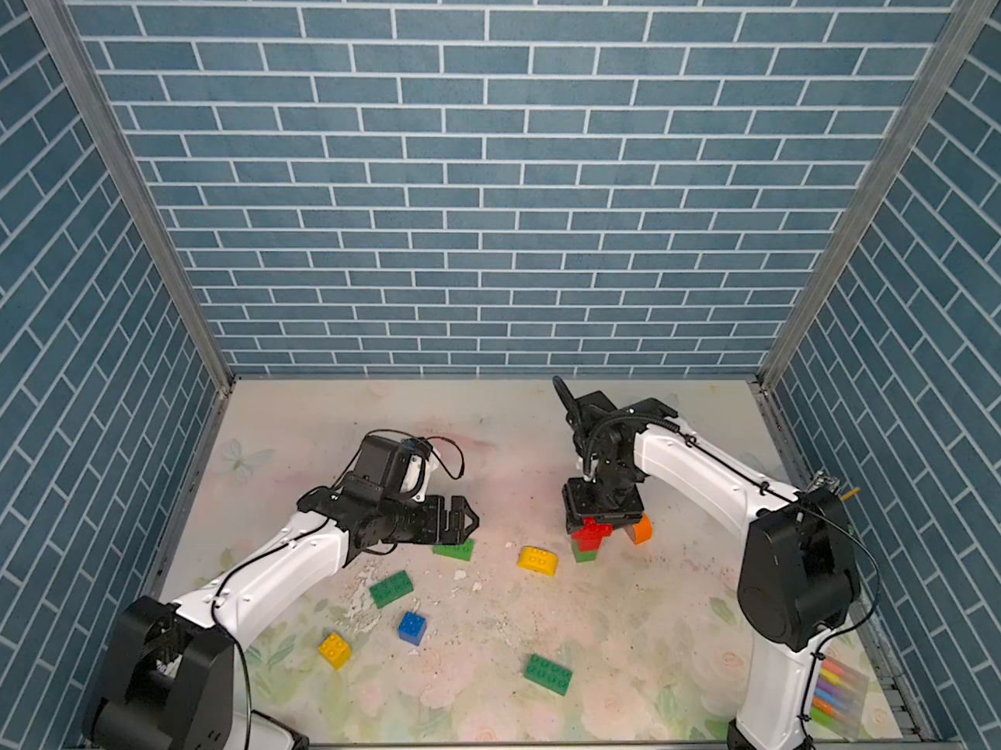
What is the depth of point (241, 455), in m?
1.107
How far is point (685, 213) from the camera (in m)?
0.976
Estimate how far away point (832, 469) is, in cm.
106.7
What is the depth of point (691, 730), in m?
0.804
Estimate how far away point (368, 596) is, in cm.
91.9
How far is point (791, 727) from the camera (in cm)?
62.1
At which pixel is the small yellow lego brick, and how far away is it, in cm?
(338, 652), 83.3 cm
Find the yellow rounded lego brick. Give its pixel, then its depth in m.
(532, 557), 0.950 m
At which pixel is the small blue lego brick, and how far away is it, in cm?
(412, 627), 85.6 cm
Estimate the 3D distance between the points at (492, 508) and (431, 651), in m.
0.272
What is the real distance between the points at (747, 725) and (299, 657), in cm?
61.4
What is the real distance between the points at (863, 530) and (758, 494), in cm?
59.8
